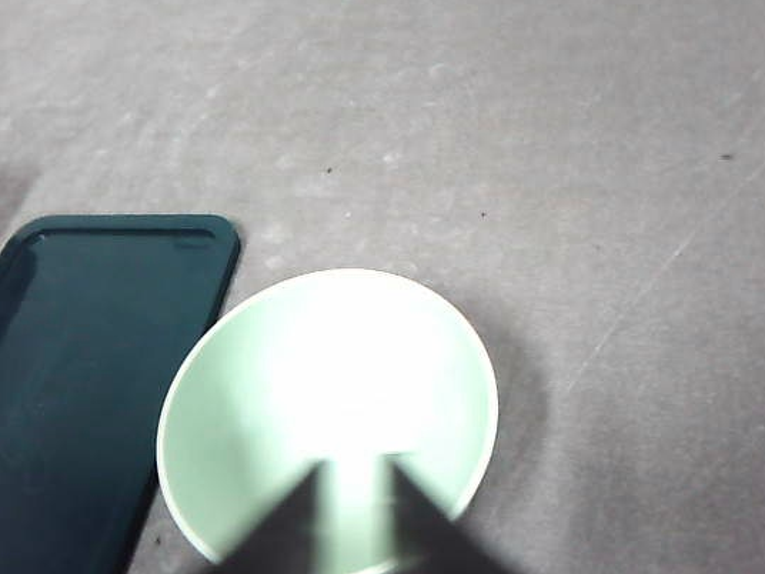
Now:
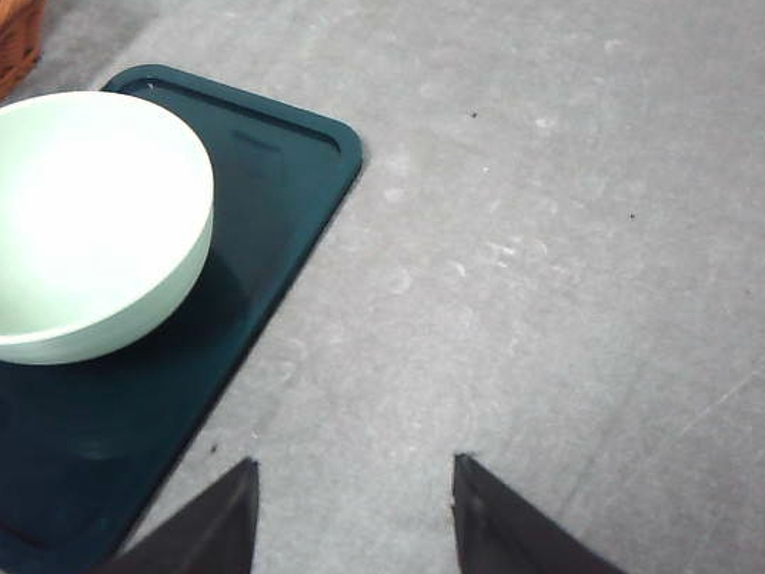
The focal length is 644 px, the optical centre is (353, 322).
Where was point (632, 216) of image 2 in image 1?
[484, 214]
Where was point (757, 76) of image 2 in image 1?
[568, 53]
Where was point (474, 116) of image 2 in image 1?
[329, 171]
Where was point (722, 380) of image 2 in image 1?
[593, 333]
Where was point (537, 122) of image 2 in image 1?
[385, 158]
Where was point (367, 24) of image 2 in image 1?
[221, 122]
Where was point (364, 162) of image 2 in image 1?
[242, 242]
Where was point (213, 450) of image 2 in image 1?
[158, 541]
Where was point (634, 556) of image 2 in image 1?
[548, 517]
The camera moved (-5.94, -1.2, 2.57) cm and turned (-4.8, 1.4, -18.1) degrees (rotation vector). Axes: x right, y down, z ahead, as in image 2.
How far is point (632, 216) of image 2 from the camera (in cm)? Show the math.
Same point in image 1: (484, 214)
Lens distortion: small
Without the rotation = (484, 214) rotated by (4.8, -1.4, 18.1) degrees = (506, 204)
Parallax in x = 506 - 632 = -126 px
Pixels from centre = 506 - 353 = 153 px
Depth = (focal length * move right - pixels from centre * move ahead) / parallax = (644 * (-5.94) - 153 * 2.57) / (-126) = (-3825.36 - 393.21) / (-126) = -4218.57 / (-126) = 33.5 cm
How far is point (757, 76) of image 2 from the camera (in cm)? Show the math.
Same point in image 1: (568, 53)
Lens distortion: small
Without the rotation = (568, 53) rotated by (4.8, -1.4, 18.1) degrees = (641, 72)
Parallax in x = 641 - 757 = -116 px
Pixels from centre = 641 - 353 = 288 px
Depth = (focal length * move right - pixels from centre * move ahead) / parallax = (644 * (-5.94) - 288 * 2.57) / (-116) = (-3825.36 - 740.16) / (-116) = -4565.52 / (-116) = 39.4 cm
